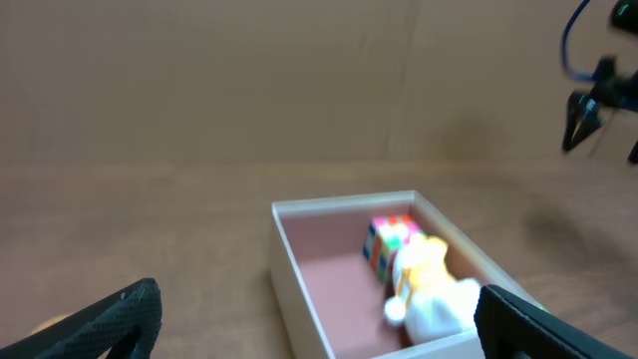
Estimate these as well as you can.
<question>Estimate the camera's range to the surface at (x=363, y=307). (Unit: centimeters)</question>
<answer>~35.3cm.</answer>
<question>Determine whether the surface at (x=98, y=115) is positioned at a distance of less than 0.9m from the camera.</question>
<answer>Yes.</answer>
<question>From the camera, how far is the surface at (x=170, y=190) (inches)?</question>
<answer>~19.7in.</answer>
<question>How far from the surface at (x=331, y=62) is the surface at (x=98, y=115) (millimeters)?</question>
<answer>~395mm.</answer>
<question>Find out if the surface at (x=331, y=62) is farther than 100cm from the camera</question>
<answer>No.</answer>
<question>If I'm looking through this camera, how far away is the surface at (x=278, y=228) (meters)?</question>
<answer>~0.322m.</answer>
